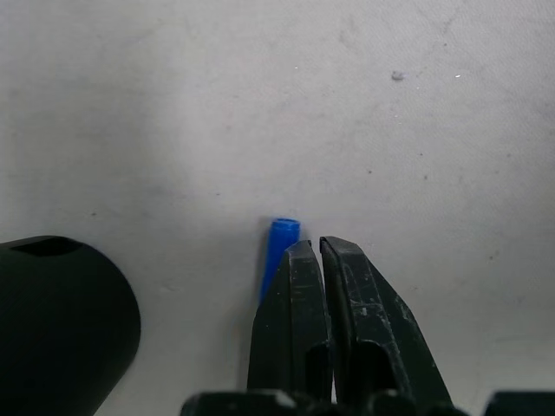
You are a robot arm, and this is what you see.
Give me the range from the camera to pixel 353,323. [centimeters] Roughly 6.4 centimeters from the viewpoint.
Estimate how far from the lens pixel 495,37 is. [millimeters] Approximately 104 millimeters.
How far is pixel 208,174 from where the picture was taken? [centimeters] About 11.3 centimeters from the camera.
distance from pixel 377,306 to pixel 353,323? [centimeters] Best guess: 0.7 centimeters.
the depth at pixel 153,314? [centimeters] It's about 12.5 centimeters away.
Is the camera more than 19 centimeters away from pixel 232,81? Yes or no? No
